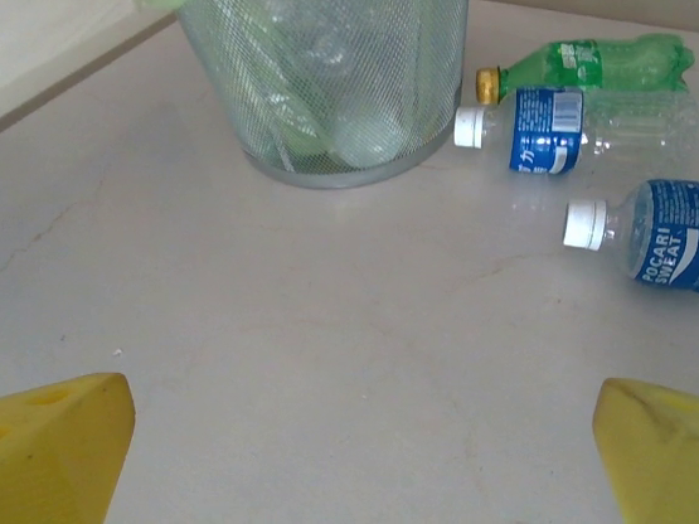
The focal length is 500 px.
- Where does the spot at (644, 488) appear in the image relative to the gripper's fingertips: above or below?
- The spot at (644, 488) appears below the gripper's fingertips in the image.
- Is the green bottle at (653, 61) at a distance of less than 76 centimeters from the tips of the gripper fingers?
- yes
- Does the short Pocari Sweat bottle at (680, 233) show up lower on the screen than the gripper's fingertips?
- No.
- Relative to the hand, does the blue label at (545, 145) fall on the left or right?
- Right.
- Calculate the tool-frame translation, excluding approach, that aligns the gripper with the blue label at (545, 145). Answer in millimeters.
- Aligning the claw with the blue label at (545, 145) in the gripper's own frame takes 127 millimeters right and 34 millimeters down.
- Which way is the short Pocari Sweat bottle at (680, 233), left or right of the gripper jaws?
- For the short Pocari Sweat bottle at (680, 233), it's right.
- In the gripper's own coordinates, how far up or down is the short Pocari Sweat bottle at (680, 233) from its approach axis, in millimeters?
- The TCP, moving up or down in gripper coordinates to center on the short Pocari Sweat bottle at (680, 233), needs to go 51 millimeters down.
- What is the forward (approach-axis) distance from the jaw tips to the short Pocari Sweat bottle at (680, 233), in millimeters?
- Still 167 millimeters.
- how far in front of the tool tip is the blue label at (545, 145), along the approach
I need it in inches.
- I'd say 10.4 inches.
